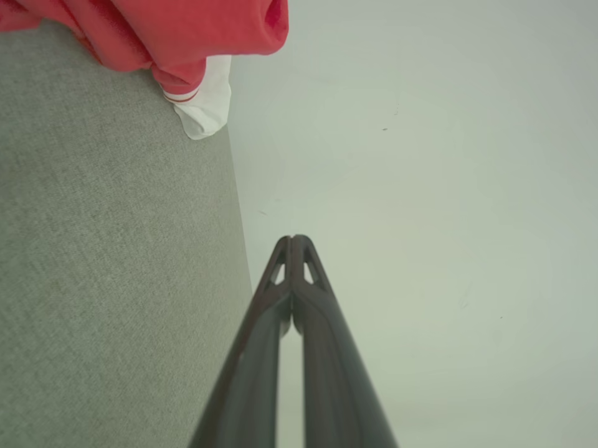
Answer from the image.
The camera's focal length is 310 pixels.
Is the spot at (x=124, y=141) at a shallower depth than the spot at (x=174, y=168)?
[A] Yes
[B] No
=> [A]
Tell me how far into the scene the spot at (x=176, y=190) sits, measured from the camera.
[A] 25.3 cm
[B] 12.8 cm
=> [A]
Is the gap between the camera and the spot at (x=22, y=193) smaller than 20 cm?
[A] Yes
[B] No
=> [A]
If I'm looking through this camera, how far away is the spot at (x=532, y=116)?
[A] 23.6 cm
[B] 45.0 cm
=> [B]
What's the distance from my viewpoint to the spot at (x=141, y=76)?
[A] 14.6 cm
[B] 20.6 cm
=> [B]
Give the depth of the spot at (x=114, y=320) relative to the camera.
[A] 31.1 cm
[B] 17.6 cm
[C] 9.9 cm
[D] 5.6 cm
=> [B]
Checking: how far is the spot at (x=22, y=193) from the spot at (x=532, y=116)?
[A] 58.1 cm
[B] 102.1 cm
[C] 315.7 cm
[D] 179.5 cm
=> [A]
